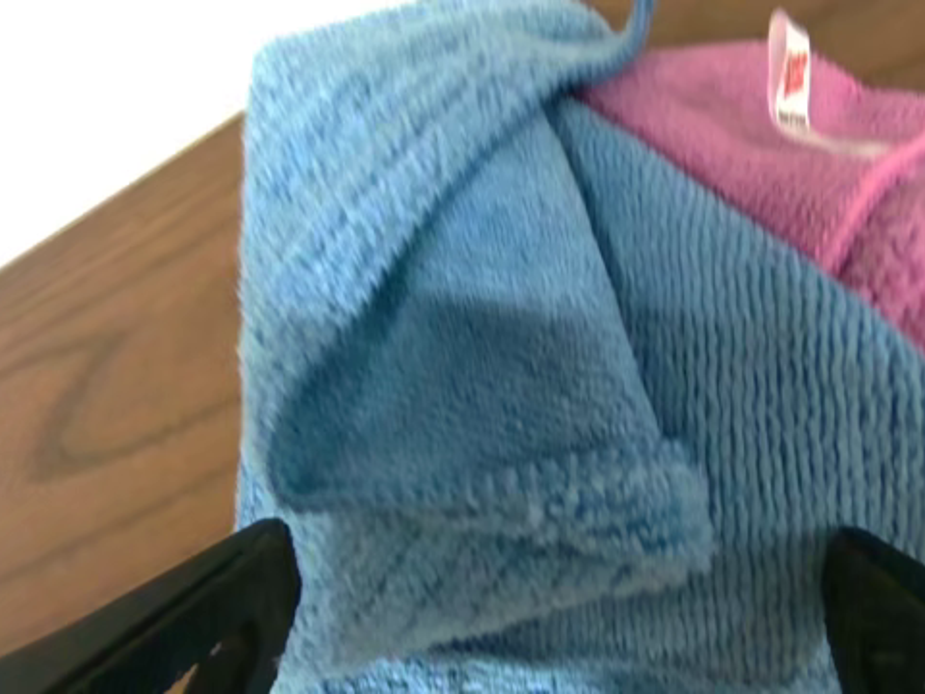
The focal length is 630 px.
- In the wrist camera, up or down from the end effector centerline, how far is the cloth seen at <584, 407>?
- 0.9 inches up
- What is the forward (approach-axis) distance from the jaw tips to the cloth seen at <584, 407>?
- about 0.5 inches
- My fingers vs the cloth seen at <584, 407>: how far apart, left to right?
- 0.2 inches to the right
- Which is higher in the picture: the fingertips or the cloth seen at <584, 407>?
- the cloth seen at <584, 407>
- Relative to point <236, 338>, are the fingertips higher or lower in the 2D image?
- lower
